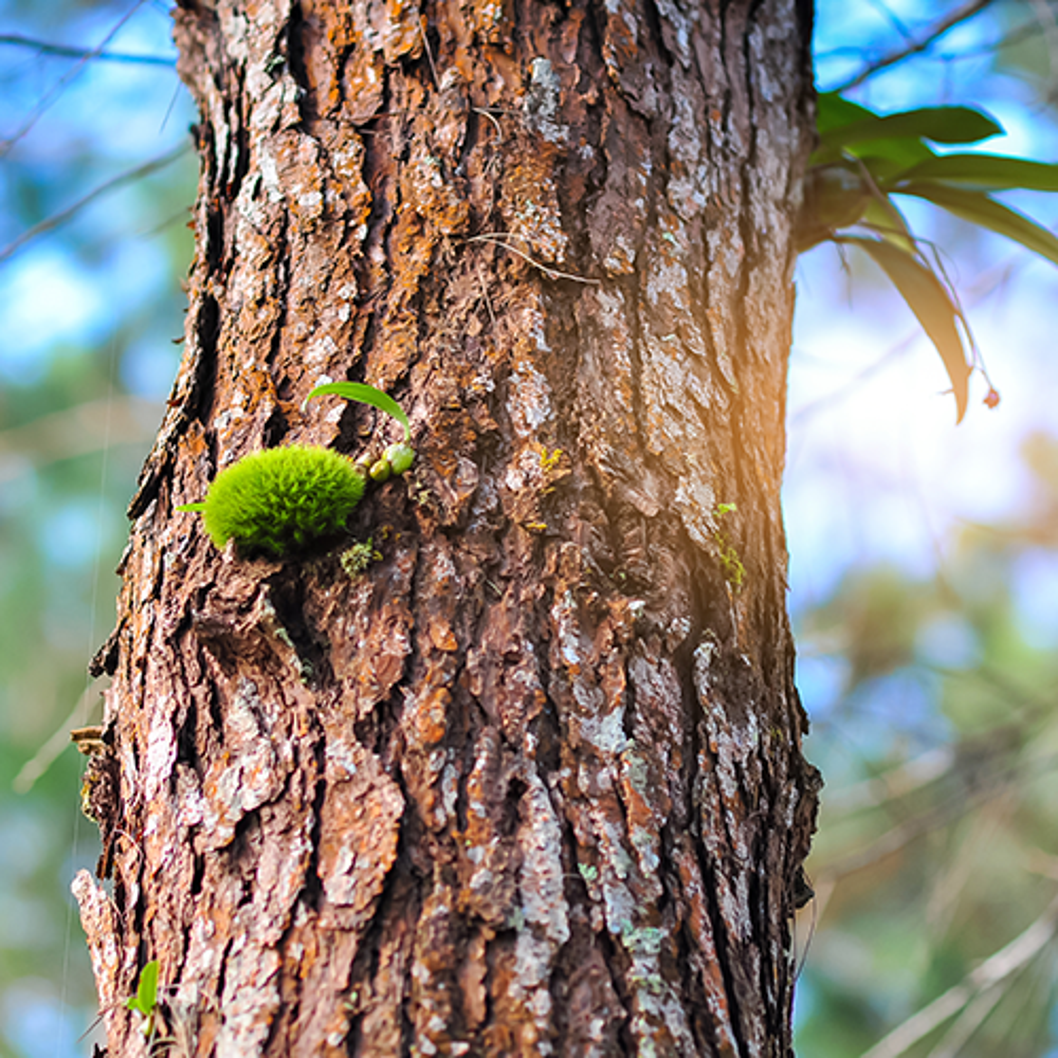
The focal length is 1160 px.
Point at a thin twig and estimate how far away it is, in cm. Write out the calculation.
Location: (525, 257)
Edges: (470, 235), (597, 284)
Size in the image = sqrt((597 - 470)**2 + (284 - 235)**2) = 136 px
Actual size ~ 5.6 cm
Distance from the camera = focal length * actual size / size in the image = 1160 * 5.6 / 136 = 47.8 cm
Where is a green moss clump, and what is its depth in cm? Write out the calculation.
Location: (282, 500)
Edges: (178, 508), (365, 481)
Size in the image = sqrt((365 - 178)**2 + (508 - 481)**2) = 189 px
Actual size ~ 6.9 cm
Distance from the camera = focal length * actual size / size in the image = 1160 * 6.9 / 189 = 42.3 cm
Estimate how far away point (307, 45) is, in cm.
53.9
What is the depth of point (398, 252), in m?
0.48
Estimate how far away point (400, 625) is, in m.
0.42
